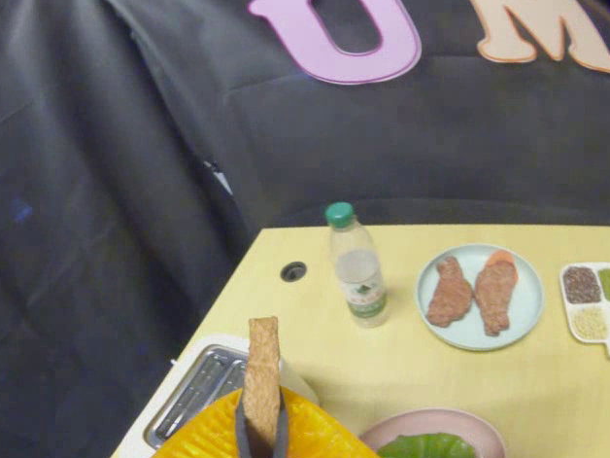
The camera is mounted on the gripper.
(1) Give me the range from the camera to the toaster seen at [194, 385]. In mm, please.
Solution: 271 millimetres
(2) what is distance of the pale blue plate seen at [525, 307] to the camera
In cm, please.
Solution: 38.5 centimetres
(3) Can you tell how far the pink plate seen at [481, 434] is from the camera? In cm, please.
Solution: 24.8 centimetres
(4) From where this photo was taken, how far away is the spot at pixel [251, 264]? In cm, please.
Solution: 71.9 centimetres
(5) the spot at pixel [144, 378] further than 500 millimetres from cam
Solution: Yes
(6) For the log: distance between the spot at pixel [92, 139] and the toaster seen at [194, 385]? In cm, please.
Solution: 66.6 centimetres
